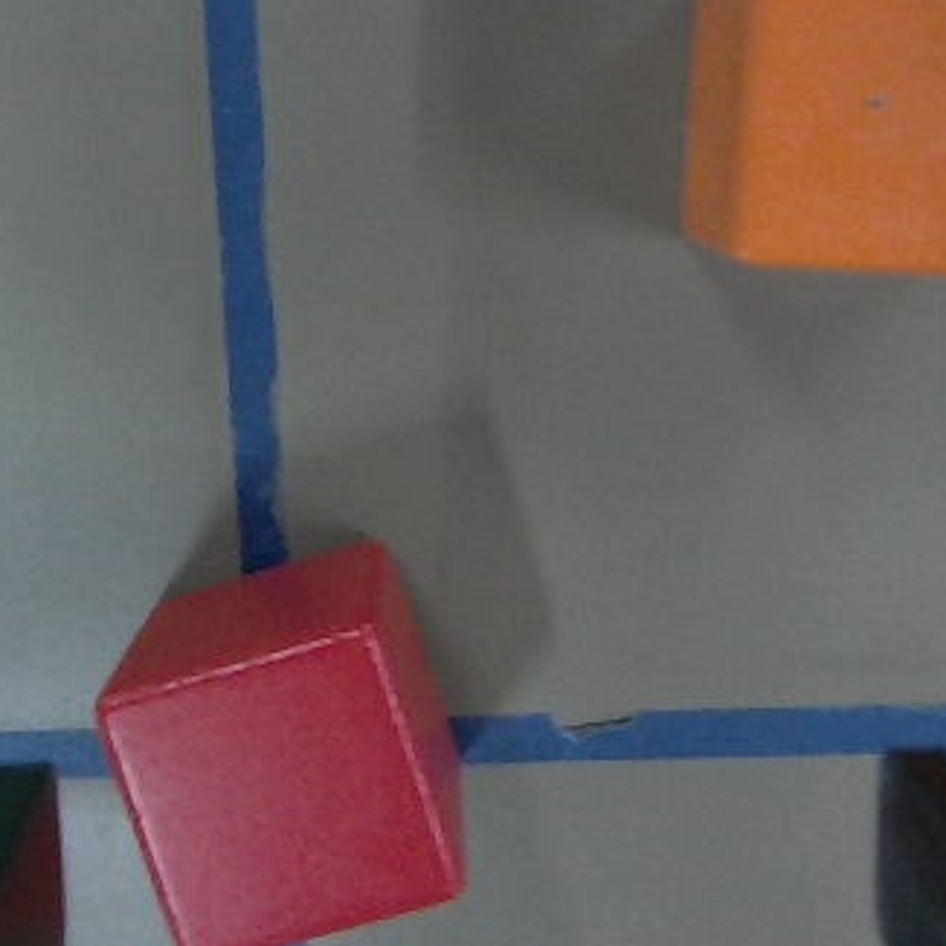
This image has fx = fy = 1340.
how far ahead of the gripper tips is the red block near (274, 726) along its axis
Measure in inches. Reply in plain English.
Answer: The along-axis distance from the fingertips to the red block near (274, 726) works out to 2.2 inches.
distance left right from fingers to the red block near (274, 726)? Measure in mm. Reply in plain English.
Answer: The left-right offset of the red block near (274, 726) with respect to the end effector is 26 millimetres to the left.
